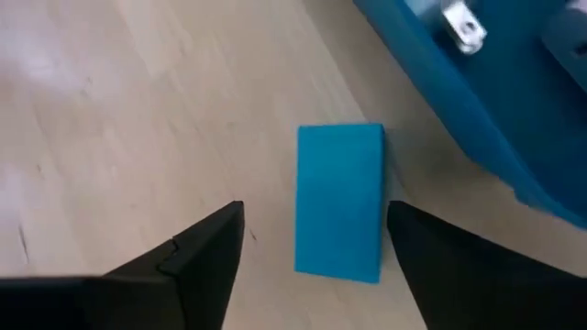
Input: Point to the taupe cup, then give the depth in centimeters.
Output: not in this picture
